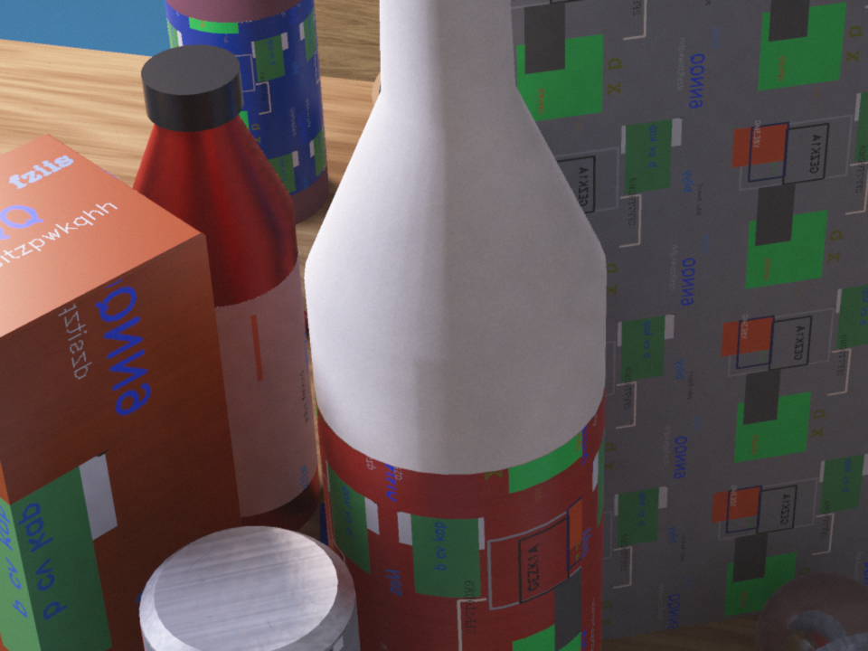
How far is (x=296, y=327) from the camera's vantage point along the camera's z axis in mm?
687

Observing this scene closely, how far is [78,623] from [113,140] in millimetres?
412

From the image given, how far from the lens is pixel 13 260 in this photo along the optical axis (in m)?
0.524

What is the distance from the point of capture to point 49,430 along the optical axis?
52.2 centimetres

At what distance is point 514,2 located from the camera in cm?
53.5

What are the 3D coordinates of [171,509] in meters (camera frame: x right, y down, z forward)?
(-0.071, 0.049, 0.567)

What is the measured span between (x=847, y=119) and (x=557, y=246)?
0.381 ft

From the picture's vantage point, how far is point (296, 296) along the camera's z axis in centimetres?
68.2

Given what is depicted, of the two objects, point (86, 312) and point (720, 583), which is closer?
point (86, 312)

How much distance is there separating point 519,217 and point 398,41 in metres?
0.051

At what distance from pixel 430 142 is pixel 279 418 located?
226 mm

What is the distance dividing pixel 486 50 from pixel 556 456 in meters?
0.110

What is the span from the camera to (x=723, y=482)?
0.650m

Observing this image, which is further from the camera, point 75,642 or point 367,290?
point 75,642

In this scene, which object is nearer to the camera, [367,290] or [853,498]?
[367,290]

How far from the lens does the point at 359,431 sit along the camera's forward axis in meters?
0.527

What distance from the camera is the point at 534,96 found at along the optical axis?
1.815 feet

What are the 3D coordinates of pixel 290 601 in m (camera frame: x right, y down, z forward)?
(-0.035, 0.067, 0.512)

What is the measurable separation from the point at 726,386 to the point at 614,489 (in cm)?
4.8

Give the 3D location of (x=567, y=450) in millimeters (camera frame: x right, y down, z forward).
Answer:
(34, 32, 532)

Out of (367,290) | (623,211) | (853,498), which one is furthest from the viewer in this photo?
(853,498)

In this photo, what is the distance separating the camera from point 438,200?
49.2 centimetres

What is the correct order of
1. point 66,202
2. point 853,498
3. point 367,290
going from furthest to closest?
1. point 853,498
2. point 66,202
3. point 367,290
